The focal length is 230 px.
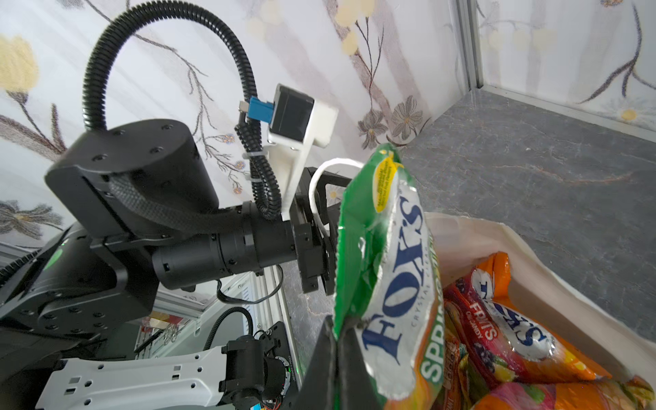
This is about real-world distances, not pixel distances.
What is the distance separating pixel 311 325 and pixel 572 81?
697 millimetres

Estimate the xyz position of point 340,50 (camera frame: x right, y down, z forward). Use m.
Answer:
(0.007, -0.291, 0.491)

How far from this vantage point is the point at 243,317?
60.3 centimetres

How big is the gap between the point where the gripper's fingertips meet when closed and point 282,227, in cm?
11.5

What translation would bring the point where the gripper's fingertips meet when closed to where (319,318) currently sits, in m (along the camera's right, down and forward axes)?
(-0.036, 0.197, 0.407)

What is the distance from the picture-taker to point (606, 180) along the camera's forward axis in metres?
0.368

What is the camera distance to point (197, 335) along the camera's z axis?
666 millimetres

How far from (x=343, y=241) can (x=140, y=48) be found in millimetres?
496

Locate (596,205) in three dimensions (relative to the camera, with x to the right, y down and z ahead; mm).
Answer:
(401, 13, 358)

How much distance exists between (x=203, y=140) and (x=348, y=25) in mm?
372

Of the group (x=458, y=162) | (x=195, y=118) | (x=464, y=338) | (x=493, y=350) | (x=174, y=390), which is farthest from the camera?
(x=458, y=162)

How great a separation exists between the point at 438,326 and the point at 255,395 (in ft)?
1.304

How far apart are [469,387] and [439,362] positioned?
6.83 inches

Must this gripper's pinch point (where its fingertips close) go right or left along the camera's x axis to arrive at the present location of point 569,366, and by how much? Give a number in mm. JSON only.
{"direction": "right", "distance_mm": 186}

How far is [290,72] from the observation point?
1.574 feet

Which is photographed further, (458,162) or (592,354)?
(458,162)

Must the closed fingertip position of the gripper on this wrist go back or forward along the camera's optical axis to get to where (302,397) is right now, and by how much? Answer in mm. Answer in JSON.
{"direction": "back", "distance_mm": 36}

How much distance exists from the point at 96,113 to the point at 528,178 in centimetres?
58.1

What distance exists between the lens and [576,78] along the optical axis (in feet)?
1.439

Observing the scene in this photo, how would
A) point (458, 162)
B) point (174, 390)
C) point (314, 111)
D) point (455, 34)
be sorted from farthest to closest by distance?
point (455, 34)
point (458, 162)
point (174, 390)
point (314, 111)

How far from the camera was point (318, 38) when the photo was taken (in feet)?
1.524

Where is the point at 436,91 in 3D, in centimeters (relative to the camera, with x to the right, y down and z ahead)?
(27.1, -26.8, 63.3)

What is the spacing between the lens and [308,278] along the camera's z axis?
0.620 feet

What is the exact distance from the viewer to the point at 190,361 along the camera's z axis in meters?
0.347

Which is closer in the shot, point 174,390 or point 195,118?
point 174,390

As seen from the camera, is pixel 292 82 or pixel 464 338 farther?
pixel 292 82

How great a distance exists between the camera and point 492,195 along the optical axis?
1.470 ft
